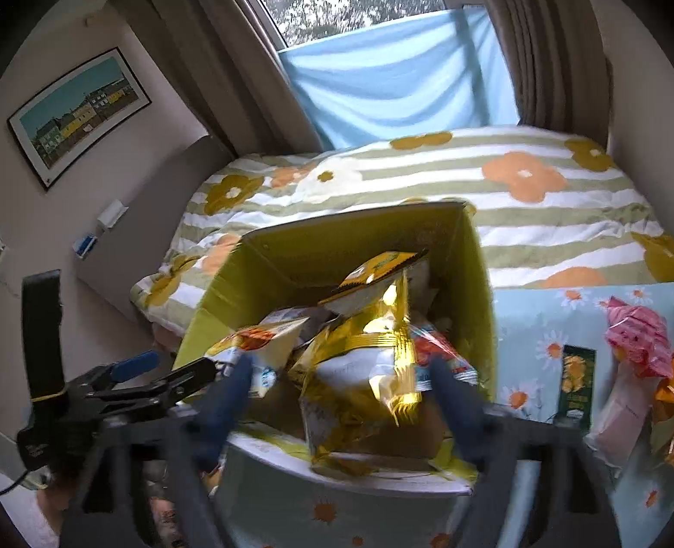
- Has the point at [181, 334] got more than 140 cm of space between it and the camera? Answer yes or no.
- no
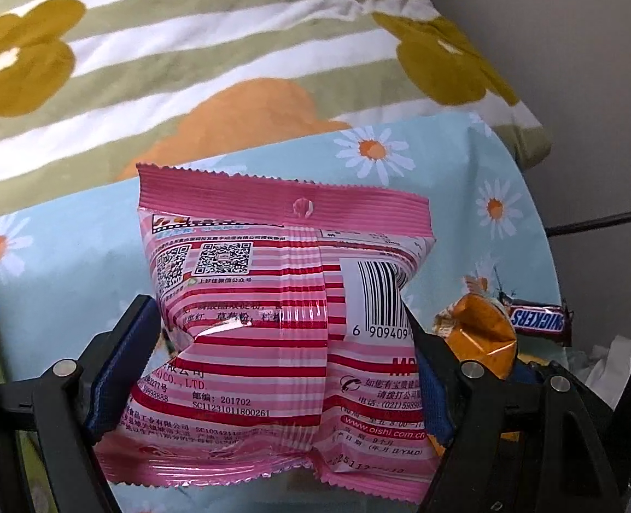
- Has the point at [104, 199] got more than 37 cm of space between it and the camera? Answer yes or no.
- no
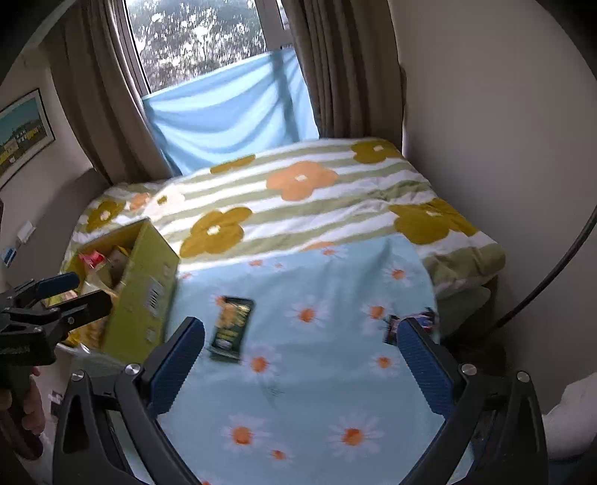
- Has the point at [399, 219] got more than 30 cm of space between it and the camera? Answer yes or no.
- yes
